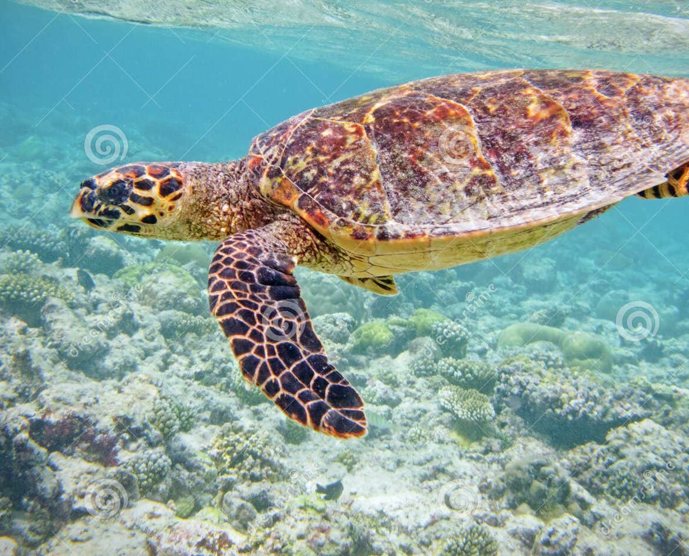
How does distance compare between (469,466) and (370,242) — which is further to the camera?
(469,466)

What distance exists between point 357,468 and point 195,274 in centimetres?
770

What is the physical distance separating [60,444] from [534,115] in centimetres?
651

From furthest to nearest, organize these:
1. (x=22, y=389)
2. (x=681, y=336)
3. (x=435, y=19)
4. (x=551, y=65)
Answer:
(x=551, y=65) > (x=435, y=19) > (x=681, y=336) > (x=22, y=389)

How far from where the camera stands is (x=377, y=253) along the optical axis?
3.66 meters

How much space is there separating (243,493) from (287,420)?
1992mm

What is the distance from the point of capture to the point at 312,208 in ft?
12.1

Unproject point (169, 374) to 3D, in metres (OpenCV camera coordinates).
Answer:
(-3.03, 1.65, 8.12)

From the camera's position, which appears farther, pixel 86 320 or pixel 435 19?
pixel 435 19

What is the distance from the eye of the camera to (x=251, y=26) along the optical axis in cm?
3036

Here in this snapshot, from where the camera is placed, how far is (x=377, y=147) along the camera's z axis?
3.69m

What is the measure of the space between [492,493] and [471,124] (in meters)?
5.28

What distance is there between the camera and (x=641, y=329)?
15851mm

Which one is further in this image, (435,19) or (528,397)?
(435,19)

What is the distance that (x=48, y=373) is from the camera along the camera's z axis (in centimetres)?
720

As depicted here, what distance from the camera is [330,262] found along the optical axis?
425 centimetres

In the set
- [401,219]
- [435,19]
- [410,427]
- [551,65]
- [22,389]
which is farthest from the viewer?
[551,65]

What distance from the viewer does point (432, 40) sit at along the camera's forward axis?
24.1m

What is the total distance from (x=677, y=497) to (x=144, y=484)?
7.39 m

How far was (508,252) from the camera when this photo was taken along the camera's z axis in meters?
4.18

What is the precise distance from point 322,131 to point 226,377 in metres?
5.63

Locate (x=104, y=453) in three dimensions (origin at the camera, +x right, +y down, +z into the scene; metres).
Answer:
(-2.93, 2.14, 5.85)

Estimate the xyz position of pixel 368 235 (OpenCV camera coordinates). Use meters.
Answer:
(0.20, -0.35, 3.51)
